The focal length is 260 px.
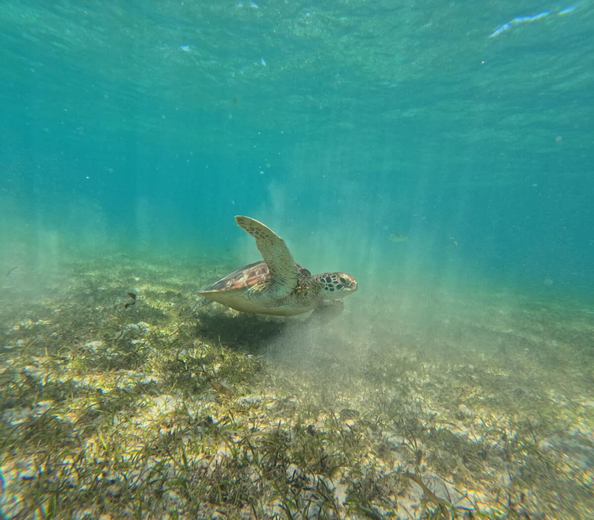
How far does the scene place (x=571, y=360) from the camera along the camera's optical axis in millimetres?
5234

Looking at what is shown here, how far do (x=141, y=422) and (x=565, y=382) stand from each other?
6.19m

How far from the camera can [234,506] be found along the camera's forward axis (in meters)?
1.58

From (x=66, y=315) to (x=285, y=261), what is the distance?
13.9ft

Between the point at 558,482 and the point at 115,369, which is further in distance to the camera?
the point at 115,369

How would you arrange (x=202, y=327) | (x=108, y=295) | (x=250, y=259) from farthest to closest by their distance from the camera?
(x=250, y=259) → (x=108, y=295) → (x=202, y=327)

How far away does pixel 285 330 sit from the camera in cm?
464

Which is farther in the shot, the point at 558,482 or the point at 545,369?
the point at 545,369

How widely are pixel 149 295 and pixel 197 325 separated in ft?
9.62

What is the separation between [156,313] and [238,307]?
5.28 ft

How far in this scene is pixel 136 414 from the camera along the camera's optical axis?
228 cm

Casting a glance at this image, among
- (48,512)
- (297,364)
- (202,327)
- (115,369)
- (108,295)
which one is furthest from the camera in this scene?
(108,295)

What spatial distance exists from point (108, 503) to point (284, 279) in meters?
2.71

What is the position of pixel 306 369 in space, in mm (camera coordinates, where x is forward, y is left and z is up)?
(3498, -125, -1495)

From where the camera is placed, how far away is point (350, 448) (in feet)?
6.98

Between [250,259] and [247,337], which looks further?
[250,259]

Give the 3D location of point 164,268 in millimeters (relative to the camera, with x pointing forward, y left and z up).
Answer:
(12008, 6197, -405)

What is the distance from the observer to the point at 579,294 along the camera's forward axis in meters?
16.9

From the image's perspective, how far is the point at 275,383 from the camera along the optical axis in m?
3.06

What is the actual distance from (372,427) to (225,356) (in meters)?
1.91

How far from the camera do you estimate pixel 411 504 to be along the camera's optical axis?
5.77 ft

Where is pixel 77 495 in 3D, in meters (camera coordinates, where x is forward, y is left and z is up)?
(1.53, 1.31, -1.40)

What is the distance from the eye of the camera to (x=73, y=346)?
324cm
